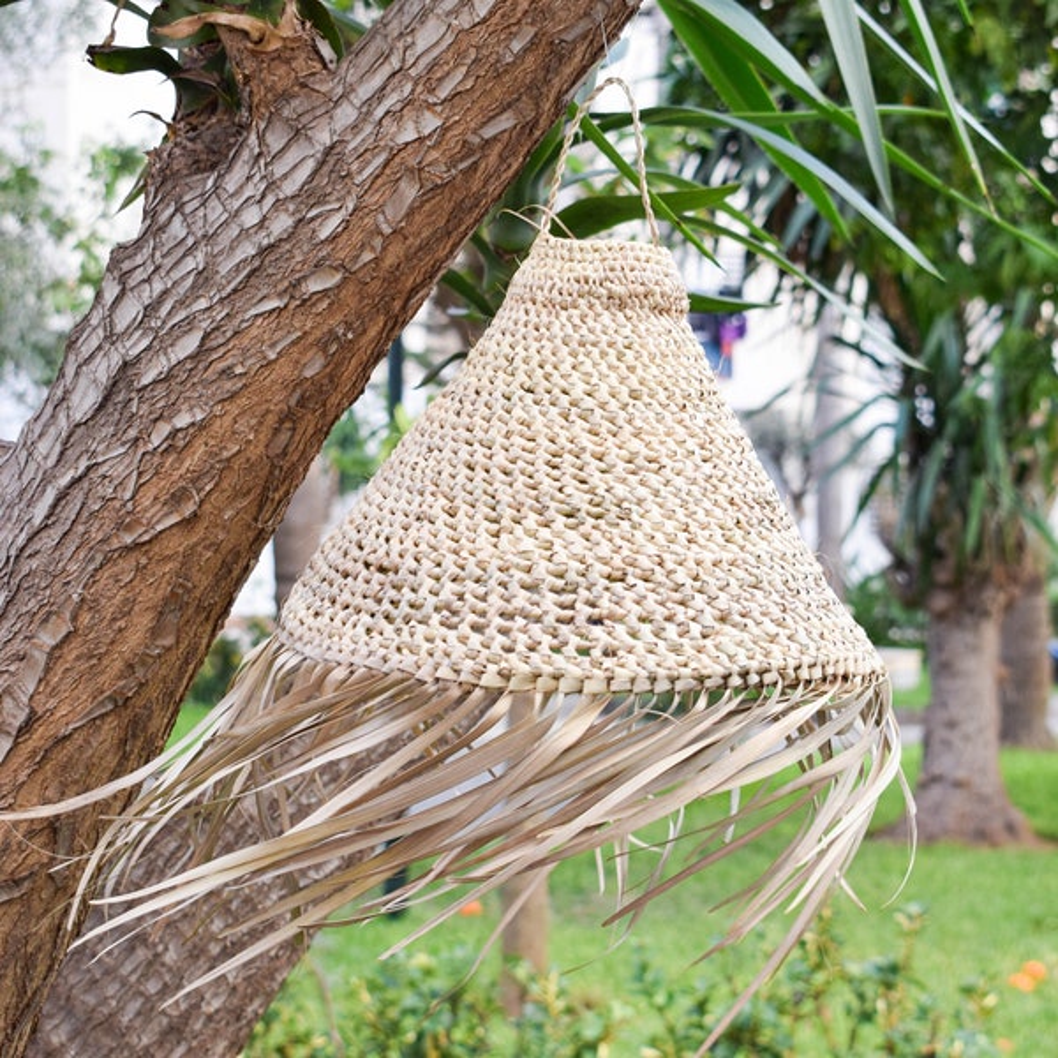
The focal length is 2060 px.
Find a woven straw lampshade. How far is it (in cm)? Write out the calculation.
Location: (549, 628)
Endpoints: (111, 924), (760, 473)
Apparent span = sqrt((760 - 111)^2 + (924 - 473)^2) = 790 px
Physical span ≈ 48.8 cm
Distance = focal length * physical span / apparent span = 2060 * 48.8 / 790 = 127.3 cm
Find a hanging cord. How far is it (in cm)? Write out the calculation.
Location: (637, 154)
Endpoints: (593, 89), (655, 244)
Apparent span = sqrt((655 - 593)^2 + (244 - 89)^2) = 167 px
Physical span ≈ 11.2 cm
Distance = focal length * physical span / apparent span = 2060 * 11.2 / 167 = 138.2 cm
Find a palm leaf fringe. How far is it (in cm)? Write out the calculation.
Location: (496, 794)
Endpoints: (44, 808), (898, 773)
Apparent span = sqrt((898 - 44)^2 + (808 - 773)^2) = 855 px
Physical span ≈ 51.6 cm
Distance = focal length * physical span / apparent span = 2060 * 51.6 / 855 = 124.3 cm
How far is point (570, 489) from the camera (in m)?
1.286
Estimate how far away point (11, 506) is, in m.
1.391
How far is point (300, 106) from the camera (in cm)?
134.5
